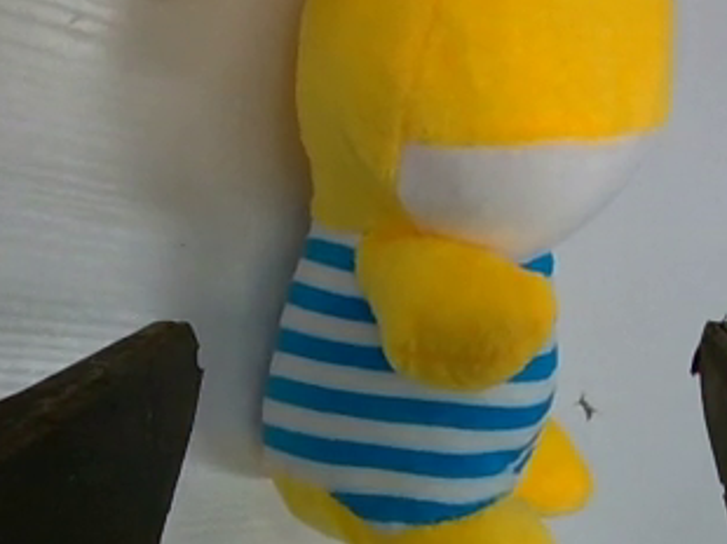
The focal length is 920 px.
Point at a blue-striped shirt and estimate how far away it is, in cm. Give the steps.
Position in the image: (411, 453)
Edge pixels: (279, 336), (521, 467)
Size in pixels = √((521 − 279)² + (467 − 336)²) = 275 px
True size ≈ 6.7 cm
Depth = focal length × true size / size in pixels = 920 × 6.7 / 275 = 22.4 cm
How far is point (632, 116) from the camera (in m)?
0.200
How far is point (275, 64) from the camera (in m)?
0.241
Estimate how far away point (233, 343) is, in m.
0.245
